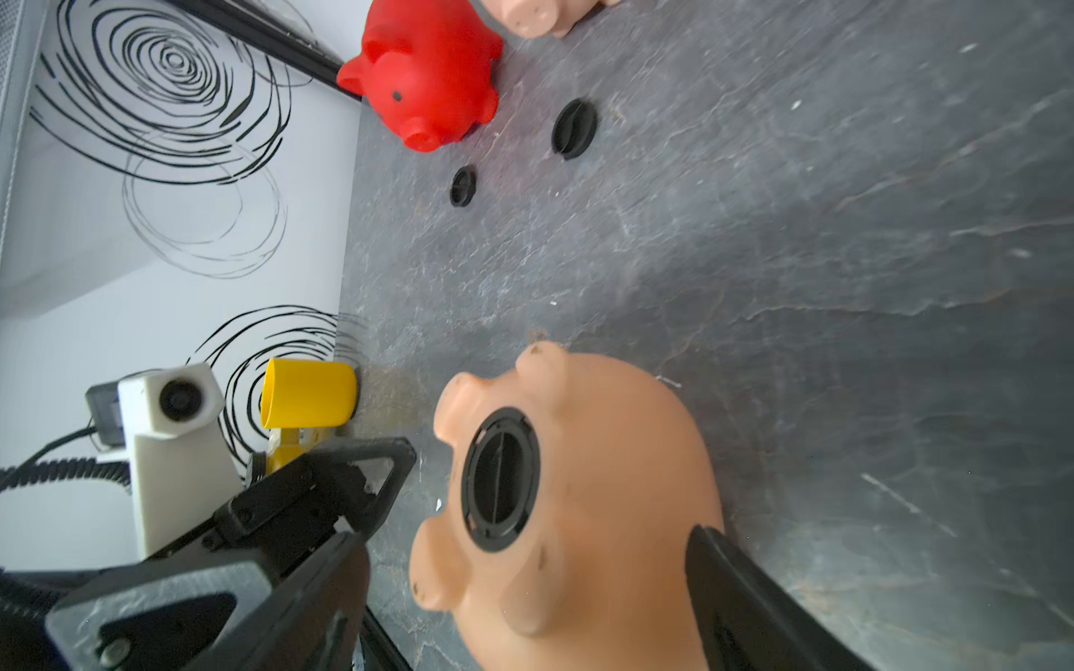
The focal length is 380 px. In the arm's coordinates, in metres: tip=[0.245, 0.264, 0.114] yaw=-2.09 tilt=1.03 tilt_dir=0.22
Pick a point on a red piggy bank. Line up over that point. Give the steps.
Red piggy bank: at (419, 71)
Going straight down, the gripper lands at: (546, 551)
Gap right in the image: about -0.152 m
Gap up in the image: about 0.267 m
Image right, in the arm's axes = (cos(yaw), sin(yaw)) = (cos(-2.09), sin(-2.09)) = (-0.496, -0.868)
Image up, in the arm's axes = (-sin(yaw), cos(yaw)) = (0.868, -0.496)
Move = gap right * image right + gap up * image up = -0.152 * (-0.496, -0.868) + 0.267 * (0.868, -0.496) = (0.307, 0.000) m
New position = tip + move = (0.245, 0.264) + (0.307, 0.000) = (0.552, 0.264) m
Distance to move = sqrt(0.307^2 + 0.000^2) = 0.307 m
Lined up already (within 0.02 m)? 0.307 >= 0.02, so no
